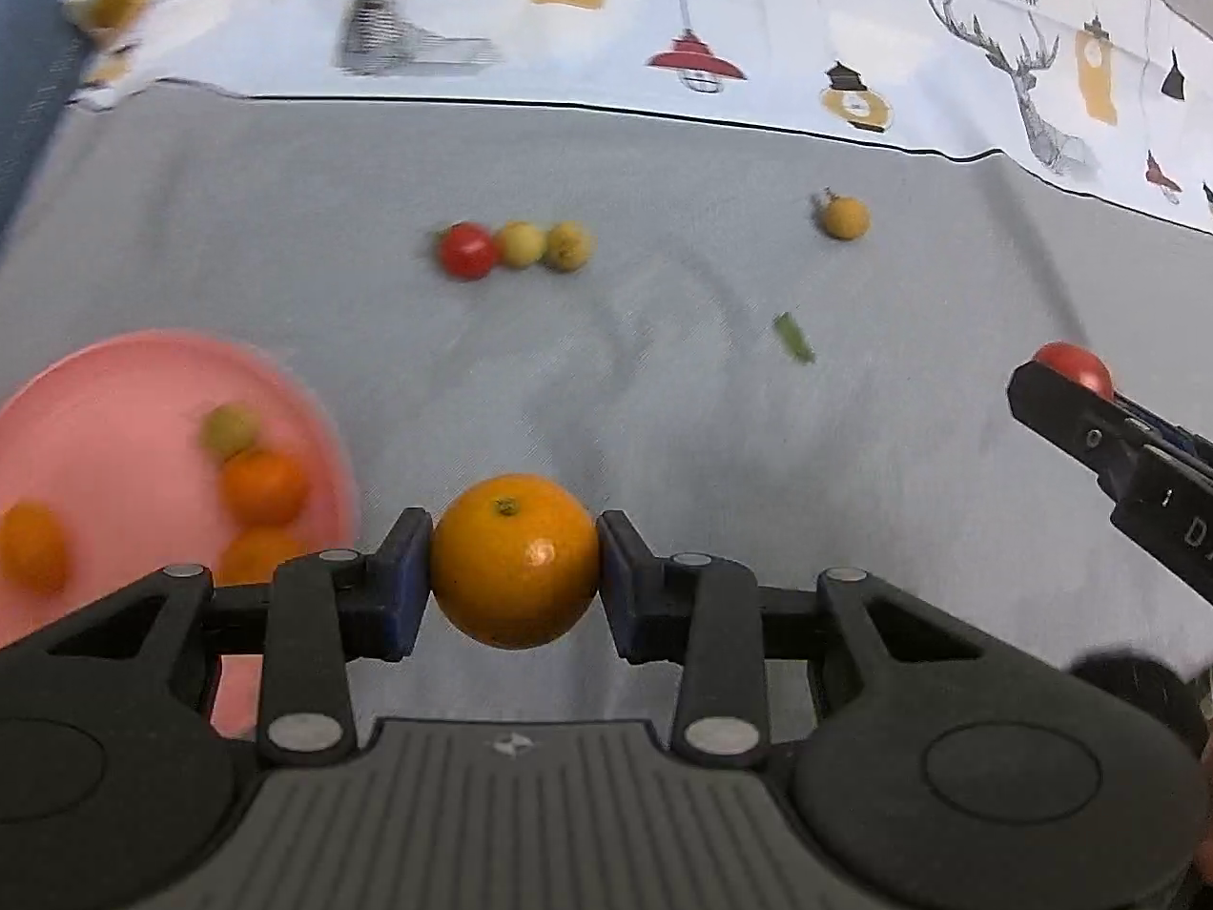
<question>What gripper opening do I need for the red tomato? Round it. Reply in plain English.</question>
<answer>Around 0.03 m, I'd say.</answer>
<question>Estimate the real-world distance between the white patterned cloth strip at [633, 4] and the pink plate at [90, 414]. Round it. Reply in plain English.</question>
<answer>Roughly 0.50 m.</answer>
<question>Which sits closer to the camera, the greenish fruit at [230, 430] or the lone yellow-orange fruit at [843, 216], in this frame? Reply in plain English.</question>
<answer>The greenish fruit, by the look of it.</answer>
